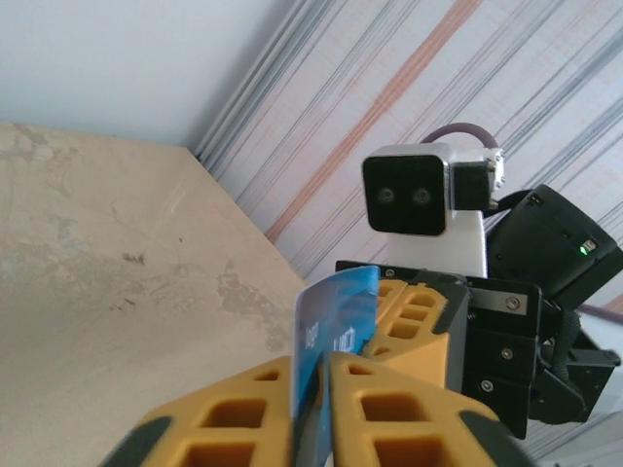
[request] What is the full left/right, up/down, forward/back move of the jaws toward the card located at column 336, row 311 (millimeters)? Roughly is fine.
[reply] Move the gripper 7 mm right, 6 mm up and 15 mm forward.
